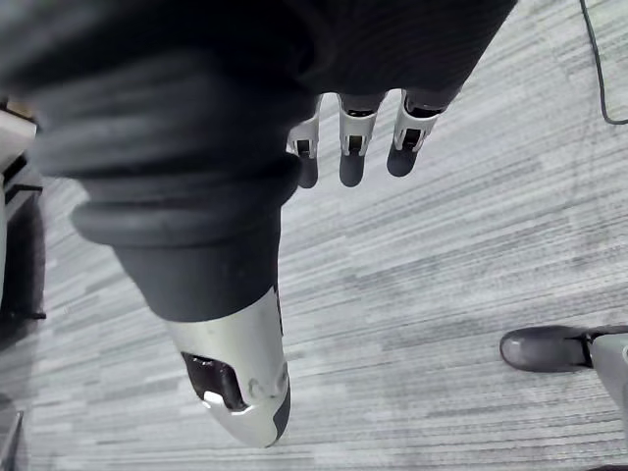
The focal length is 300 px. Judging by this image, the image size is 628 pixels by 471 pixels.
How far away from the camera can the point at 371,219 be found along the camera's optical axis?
2.103 ft

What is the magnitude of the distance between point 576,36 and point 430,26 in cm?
74.6

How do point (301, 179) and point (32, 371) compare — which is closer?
point (301, 179)

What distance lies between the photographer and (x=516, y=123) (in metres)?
0.549

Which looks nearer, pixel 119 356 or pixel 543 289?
pixel 543 289

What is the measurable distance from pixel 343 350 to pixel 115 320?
0.876m

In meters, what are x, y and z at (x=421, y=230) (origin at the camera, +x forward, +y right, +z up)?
(0.590, 0.231, 0.032)

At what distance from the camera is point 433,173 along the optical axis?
1.973 ft

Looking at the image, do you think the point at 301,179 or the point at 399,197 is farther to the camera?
the point at 399,197

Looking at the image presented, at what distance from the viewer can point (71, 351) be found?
45.96 inches

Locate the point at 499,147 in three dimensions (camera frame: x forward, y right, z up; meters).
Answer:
(0.554, 0.365, 0.185)

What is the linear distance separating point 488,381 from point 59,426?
146.2 centimetres

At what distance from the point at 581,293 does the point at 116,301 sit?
4.216ft

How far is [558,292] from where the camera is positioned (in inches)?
18.80

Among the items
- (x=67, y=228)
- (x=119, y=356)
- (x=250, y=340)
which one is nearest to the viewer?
(x=250, y=340)

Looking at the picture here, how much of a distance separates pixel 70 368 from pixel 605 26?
1815 mm

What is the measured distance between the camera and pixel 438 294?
1.823 feet

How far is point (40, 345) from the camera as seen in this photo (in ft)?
4.285

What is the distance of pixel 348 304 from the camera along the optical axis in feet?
2.066

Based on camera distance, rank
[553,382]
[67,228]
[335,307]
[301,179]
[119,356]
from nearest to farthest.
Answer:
1. [301,179]
2. [553,382]
3. [335,307]
4. [119,356]
5. [67,228]

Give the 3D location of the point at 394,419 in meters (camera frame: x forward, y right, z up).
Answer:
(0.551, 0.167, -0.324)

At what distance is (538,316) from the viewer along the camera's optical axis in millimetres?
485

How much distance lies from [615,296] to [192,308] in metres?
0.630
